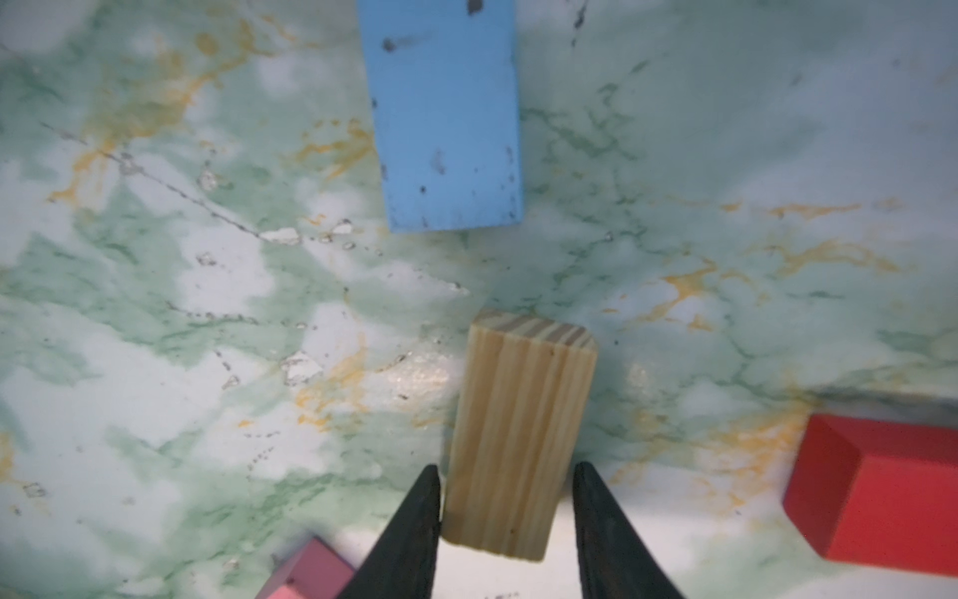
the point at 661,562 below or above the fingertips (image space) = below
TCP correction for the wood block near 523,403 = 1 cm right, 3 cm up
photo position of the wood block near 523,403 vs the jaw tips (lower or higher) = higher
